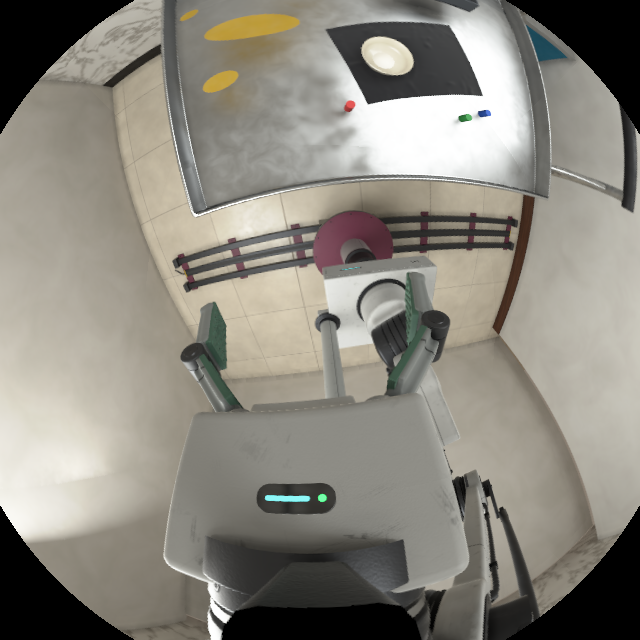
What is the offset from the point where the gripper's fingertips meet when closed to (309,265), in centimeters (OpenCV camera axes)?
(-6.7, -36.9, 137.8)

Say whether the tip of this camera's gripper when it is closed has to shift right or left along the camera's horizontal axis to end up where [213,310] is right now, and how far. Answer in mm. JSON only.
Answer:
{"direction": "left", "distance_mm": 67}

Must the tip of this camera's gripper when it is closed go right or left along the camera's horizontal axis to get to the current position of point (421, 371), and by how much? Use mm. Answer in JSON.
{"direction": "right", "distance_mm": 51}

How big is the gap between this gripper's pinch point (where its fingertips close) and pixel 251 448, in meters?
0.117

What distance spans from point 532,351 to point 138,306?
3.270 metres

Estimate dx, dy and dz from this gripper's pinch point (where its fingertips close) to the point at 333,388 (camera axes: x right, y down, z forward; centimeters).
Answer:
(4.0, 18.3, 37.1)

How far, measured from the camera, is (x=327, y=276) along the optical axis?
2.237ft

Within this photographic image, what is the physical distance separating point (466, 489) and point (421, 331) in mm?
433

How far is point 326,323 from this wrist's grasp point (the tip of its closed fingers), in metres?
0.577

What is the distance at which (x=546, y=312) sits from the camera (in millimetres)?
1175

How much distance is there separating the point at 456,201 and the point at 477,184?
1012mm

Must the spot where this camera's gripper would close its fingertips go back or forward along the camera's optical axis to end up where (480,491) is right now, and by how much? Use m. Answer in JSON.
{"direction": "forward", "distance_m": 0.093}

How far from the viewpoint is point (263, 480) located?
44mm

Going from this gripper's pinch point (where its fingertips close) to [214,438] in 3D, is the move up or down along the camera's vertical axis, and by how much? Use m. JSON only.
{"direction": "down", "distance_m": 0.050}

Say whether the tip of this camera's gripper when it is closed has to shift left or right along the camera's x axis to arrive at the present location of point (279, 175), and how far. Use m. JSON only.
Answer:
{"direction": "left", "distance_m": 0.110}

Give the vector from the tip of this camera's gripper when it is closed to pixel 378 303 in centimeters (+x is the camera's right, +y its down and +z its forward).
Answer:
(17.3, -3.2, 46.0)

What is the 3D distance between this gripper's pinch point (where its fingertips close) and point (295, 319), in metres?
1.672

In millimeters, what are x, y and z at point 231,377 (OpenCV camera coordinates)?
(-971, 631, 2260)

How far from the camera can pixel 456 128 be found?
427 mm

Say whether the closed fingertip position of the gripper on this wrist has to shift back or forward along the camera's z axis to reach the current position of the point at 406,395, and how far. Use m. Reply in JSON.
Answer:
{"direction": "back", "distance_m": 0.098}
